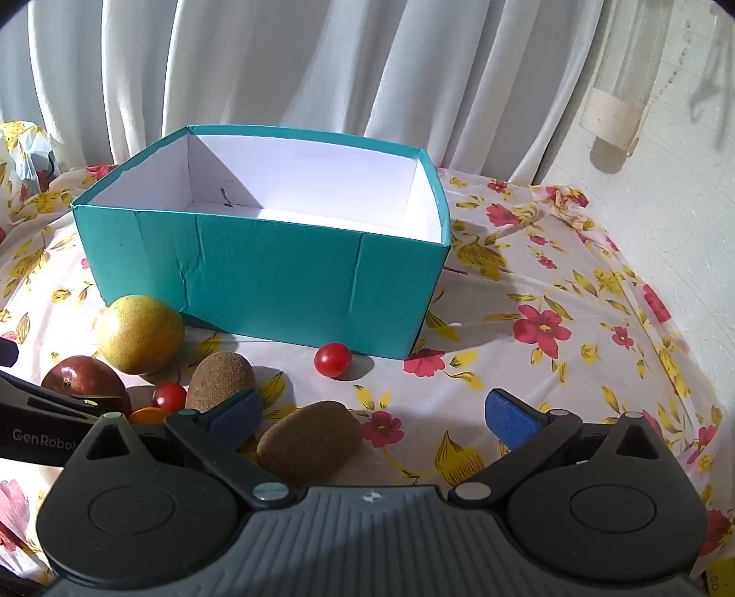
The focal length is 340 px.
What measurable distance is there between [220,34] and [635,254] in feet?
2.411

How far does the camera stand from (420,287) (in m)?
0.220

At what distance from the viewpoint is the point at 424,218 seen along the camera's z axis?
30.0 centimetres

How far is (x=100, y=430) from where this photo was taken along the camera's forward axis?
2.42 inches

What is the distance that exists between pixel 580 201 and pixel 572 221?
0.138 ft

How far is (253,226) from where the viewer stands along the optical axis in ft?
0.620

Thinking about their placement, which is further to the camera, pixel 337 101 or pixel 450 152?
pixel 450 152

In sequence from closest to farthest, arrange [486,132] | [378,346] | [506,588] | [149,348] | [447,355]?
1. [506,588]
2. [149,348]
3. [378,346]
4. [447,355]
5. [486,132]

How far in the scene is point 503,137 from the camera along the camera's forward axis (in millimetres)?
577

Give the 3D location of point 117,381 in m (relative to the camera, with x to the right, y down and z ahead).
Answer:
(-0.163, 0.046, 0.172)

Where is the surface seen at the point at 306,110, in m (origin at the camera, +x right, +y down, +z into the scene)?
(-0.107, -0.324, 0.484)

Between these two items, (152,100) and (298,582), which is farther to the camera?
(152,100)

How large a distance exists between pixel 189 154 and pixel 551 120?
2.080 feet

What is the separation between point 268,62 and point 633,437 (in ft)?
1.889

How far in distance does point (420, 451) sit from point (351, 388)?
6.8 cm

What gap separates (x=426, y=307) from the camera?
0.233m

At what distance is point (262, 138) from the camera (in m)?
0.340

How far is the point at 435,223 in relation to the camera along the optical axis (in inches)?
10.29

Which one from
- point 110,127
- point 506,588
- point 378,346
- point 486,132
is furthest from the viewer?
point 486,132

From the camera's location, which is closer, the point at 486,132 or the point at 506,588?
the point at 506,588

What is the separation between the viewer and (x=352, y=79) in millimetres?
453

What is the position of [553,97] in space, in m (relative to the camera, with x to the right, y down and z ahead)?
(0.357, -0.416, 0.509)

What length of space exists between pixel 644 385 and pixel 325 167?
1.478ft
